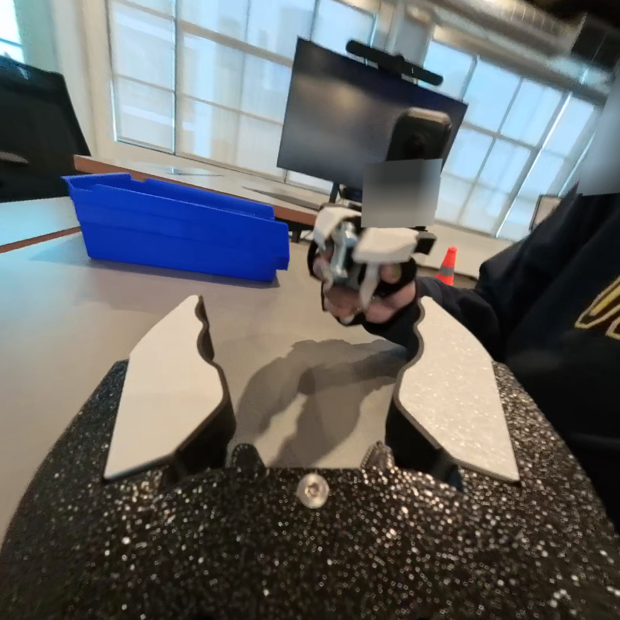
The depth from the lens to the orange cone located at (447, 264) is 1.583 m.
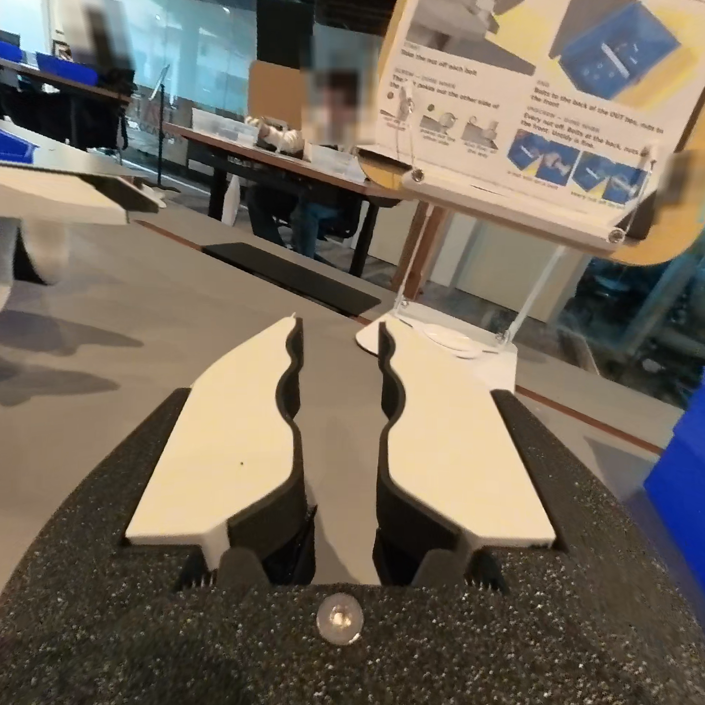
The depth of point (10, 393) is 0.209 m.
